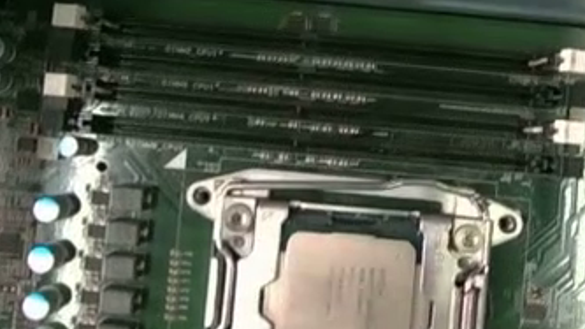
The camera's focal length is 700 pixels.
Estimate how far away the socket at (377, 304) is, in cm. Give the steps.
Real size ≈ 8.2 cm
Opposite edges: (209, 291), (484, 313)
Size in the image = sqrt((484 - 209)^2 + (313 - 291)^2) = 276 px
Distance from the camera = focal length * real size / size in the image = 700 * 8.2 / 276 = 20.8 cm
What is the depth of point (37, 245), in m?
0.207
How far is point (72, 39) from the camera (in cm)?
20.2
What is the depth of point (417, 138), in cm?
21.4
